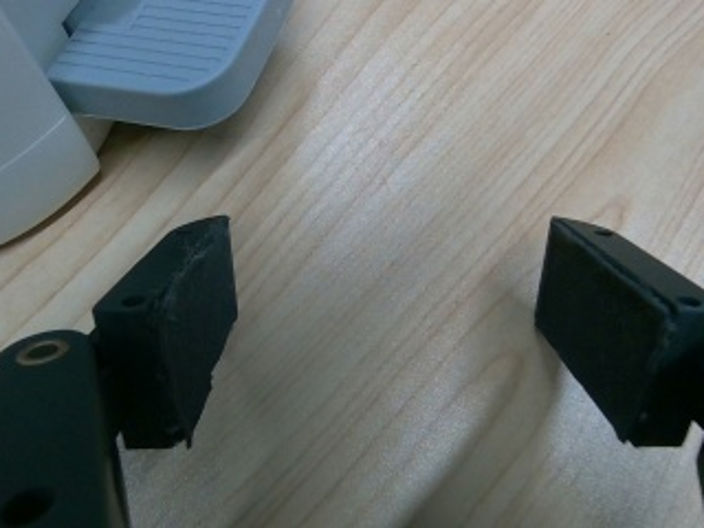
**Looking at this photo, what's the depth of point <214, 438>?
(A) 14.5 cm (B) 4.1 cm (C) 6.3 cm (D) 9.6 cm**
D

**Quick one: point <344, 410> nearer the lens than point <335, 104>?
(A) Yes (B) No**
A

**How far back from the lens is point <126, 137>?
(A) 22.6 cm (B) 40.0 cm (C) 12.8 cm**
C

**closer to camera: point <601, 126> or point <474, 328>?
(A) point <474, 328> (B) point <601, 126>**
A

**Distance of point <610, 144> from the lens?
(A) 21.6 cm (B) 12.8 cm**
B

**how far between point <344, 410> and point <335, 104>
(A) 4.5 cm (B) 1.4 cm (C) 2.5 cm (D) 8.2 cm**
D

